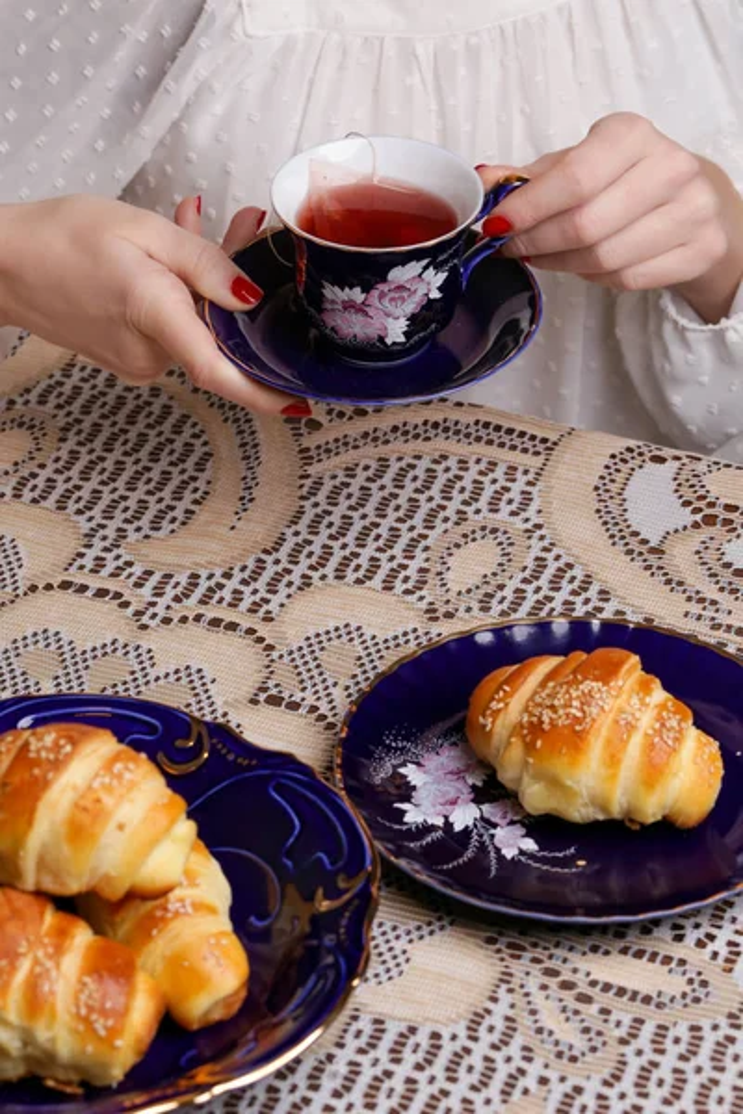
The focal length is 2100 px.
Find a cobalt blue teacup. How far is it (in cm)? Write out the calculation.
Pixel: (387, 277)
Opposite edges: (350, 357), (426, 143)
Apparent size = √((426 - 350)² + (357 - 143)²) = 227 px
Actual size ≈ 9.4 cm
Distance from the camera = focal length · actual size / apparent size = 2100 · 9.4 / 227 = 87.0 cm
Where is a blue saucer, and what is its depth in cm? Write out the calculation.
Pixel: (353, 383)
Opposite edges: (212, 335), (532, 335)
Apparent size = 532 - 212 = 320 px
Actual size ≈ 13.5 cm
Distance from the camera = focal length · actual size / apparent size = 2100 · 13.5 / 320 = 88.6 cm
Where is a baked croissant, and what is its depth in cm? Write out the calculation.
Pixel: (595, 741)
Opposite edges: (470, 700), (719, 782)
Apparent size = √((719 - 470)² + (782 - 700)²) = 262 px
Actual size ≈ 9.5 cm
Distance from the camera = focal length · actual size / apparent size = 2100 · 9.5 / 262 = 76.1 cm
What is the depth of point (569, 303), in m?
1.133
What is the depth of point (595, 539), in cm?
90.2
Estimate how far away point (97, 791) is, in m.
0.691
